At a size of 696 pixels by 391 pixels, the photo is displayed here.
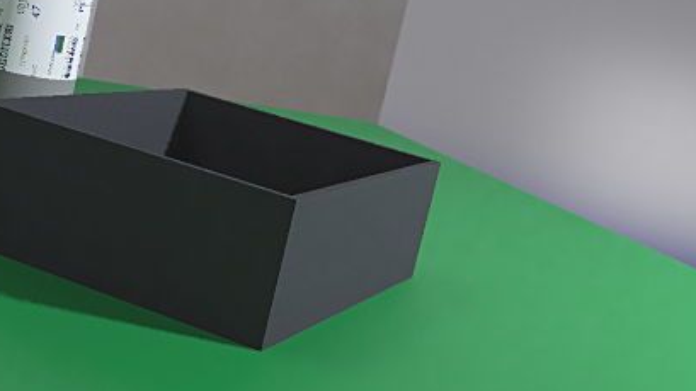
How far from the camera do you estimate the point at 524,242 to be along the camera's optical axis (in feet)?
3.180

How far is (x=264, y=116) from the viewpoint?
2.639ft

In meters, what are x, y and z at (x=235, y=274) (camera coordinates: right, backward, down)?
(-0.048, -0.589, 0.034)

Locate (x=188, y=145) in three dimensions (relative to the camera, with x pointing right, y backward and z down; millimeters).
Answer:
(-95, -823, -30)

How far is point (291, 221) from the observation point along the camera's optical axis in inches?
22.75

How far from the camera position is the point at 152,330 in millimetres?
579

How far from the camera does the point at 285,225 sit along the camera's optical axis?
579 mm

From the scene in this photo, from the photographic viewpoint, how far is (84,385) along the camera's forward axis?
49.8 cm

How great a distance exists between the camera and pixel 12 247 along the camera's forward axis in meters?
0.626

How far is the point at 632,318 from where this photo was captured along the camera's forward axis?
0.821 m
